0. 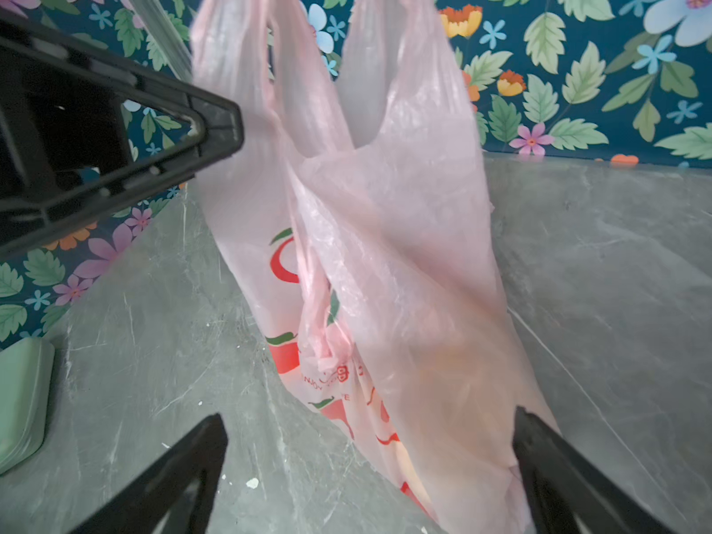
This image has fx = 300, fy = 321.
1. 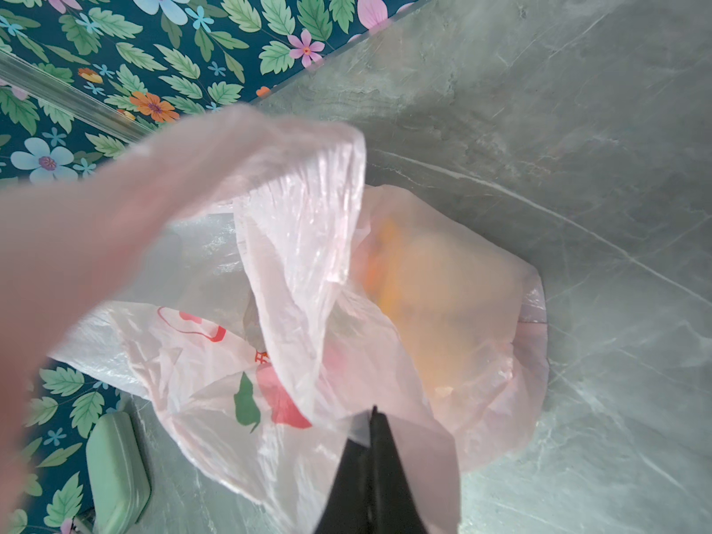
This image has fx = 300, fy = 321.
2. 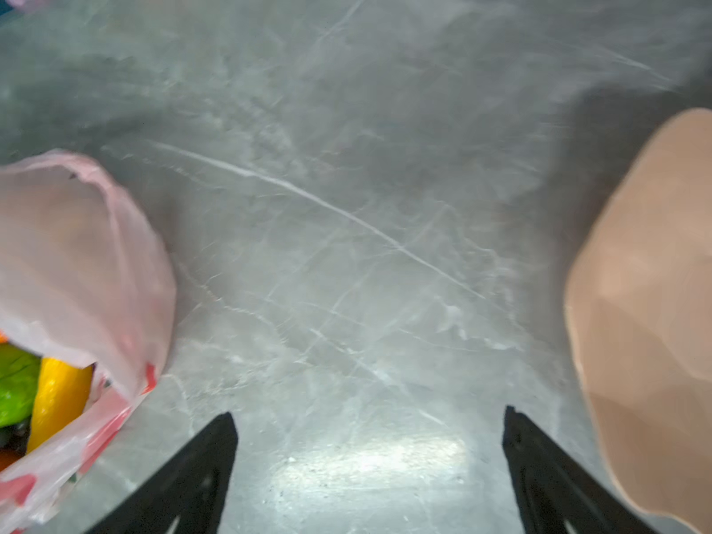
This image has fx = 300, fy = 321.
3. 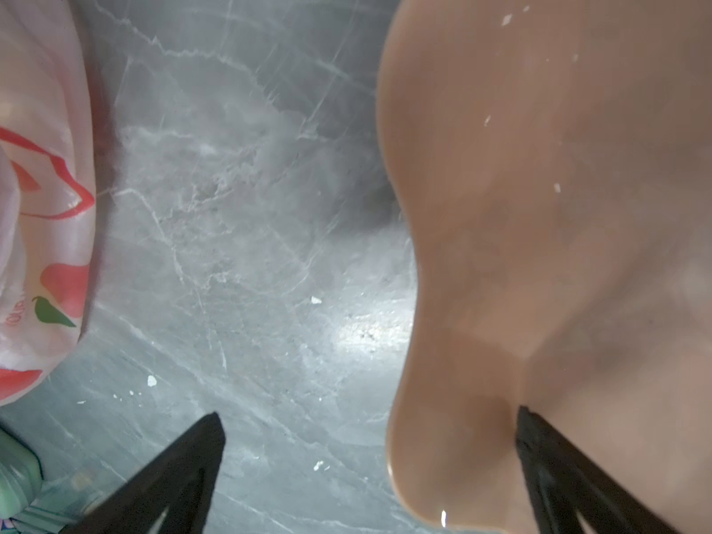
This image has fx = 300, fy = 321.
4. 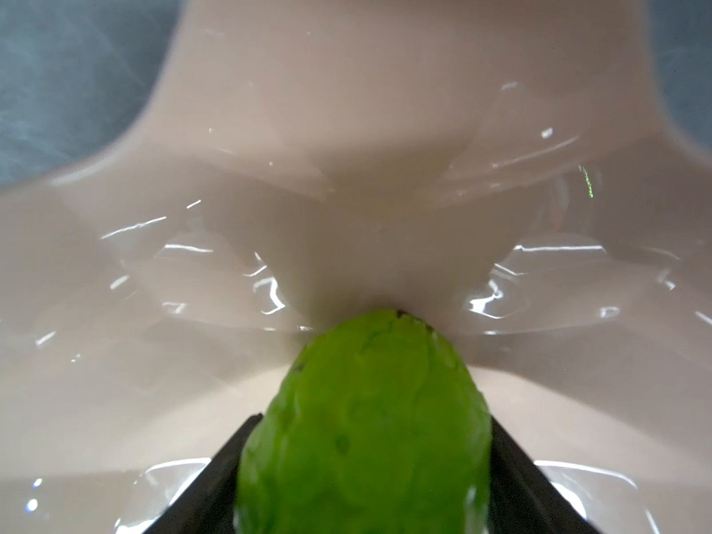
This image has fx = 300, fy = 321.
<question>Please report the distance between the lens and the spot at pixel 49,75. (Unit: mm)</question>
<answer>roughly 88 millimetres</answer>
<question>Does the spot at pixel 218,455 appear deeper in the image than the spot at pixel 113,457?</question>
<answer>no</answer>
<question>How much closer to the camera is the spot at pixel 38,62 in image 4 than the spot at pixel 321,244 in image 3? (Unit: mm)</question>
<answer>60 millimetres</answer>
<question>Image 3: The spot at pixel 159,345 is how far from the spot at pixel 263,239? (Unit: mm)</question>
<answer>roughly 133 millimetres</answer>
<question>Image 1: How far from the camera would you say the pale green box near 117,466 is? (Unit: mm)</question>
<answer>roughly 480 millimetres</answer>
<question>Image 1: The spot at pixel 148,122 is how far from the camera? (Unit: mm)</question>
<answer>roughly 680 millimetres</answer>
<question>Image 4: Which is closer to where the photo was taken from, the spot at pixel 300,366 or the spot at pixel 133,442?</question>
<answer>the spot at pixel 300,366</answer>
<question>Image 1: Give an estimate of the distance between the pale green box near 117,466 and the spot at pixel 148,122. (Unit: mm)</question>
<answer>roughly 631 millimetres</answer>
